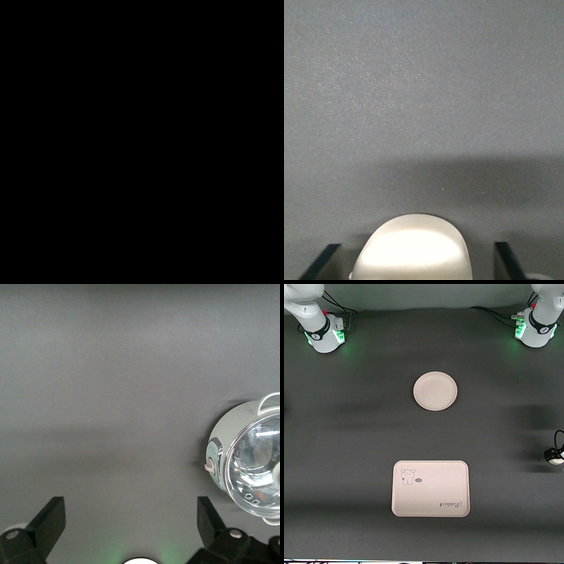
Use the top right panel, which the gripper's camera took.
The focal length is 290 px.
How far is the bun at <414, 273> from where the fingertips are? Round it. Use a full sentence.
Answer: From the fingertips, the distance to the bun at <414, 273> comes to 2 cm.
